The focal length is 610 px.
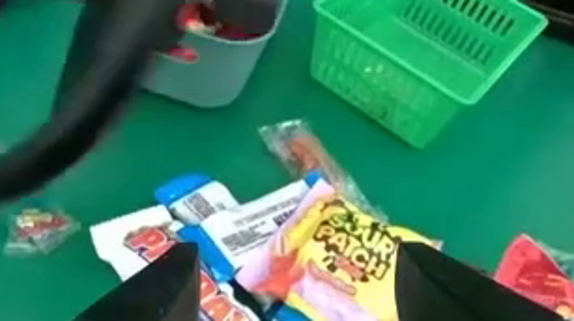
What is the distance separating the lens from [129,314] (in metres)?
0.074

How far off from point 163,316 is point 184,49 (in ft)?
0.874

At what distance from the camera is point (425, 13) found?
1.580 feet

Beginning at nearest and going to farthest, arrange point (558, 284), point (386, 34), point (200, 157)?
point (558, 284), point (200, 157), point (386, 34)

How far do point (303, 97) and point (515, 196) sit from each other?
144 millimetres

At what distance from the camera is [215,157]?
0.338 m

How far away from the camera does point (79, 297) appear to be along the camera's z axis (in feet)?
0.845

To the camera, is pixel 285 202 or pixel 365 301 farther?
pixel 285 202

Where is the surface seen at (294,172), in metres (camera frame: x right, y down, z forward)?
(0.003, 0.007, 0.343)

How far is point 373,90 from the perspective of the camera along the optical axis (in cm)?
38.3

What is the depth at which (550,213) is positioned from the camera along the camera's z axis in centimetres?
39.1

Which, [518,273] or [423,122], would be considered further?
[423,122]

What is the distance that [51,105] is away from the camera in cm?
33.0

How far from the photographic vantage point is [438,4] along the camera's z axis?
47.5cm

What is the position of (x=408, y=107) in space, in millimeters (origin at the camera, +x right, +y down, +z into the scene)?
(71, -32, 374)

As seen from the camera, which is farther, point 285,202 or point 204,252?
point 285,202

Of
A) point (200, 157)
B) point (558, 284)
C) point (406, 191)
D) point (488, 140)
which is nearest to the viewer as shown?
point (558, 284)

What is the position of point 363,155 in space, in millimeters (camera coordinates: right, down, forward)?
(45, -3, 375)

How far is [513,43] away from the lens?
455mm

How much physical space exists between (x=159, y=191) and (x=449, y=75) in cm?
25.3

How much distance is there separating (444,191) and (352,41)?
0.105 meters

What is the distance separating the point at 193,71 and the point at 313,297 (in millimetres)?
145

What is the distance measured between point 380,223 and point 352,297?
4.7cm
